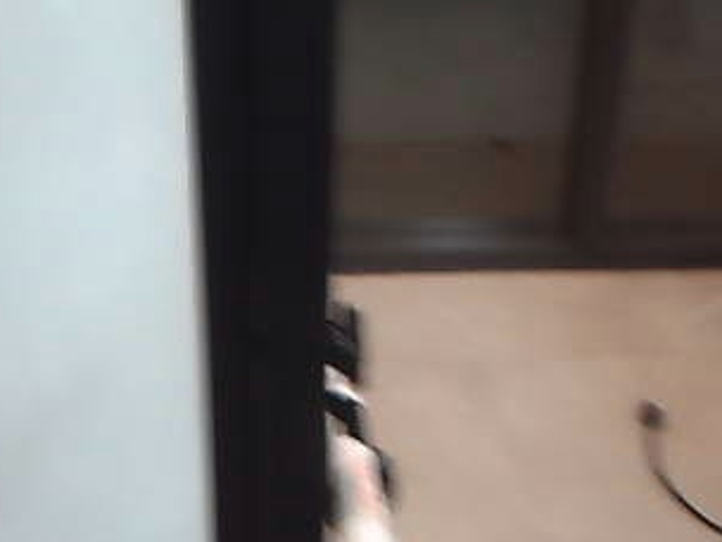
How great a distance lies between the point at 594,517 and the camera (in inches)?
63.46

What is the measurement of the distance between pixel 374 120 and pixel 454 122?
0.16m

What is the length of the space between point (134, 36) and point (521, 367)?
67.71 inches

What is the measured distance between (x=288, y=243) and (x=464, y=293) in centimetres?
187.3

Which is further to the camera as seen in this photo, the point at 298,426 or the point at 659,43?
the point at 659,43

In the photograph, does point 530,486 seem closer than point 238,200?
No

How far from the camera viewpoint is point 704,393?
1902 millimetres

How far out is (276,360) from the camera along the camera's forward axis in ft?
0.98

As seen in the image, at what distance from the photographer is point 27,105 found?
0.886ft

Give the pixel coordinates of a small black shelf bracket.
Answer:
(343,391)

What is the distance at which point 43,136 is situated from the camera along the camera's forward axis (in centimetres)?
27.5

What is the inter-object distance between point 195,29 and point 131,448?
135mm

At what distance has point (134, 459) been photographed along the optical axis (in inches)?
12.96

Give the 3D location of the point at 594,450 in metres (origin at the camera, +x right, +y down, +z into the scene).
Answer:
(0.367, 0.282, 1.747)

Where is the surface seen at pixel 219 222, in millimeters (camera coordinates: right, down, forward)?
(-38, -13, 286)

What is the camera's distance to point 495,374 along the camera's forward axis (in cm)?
190.7

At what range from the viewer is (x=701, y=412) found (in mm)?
1852
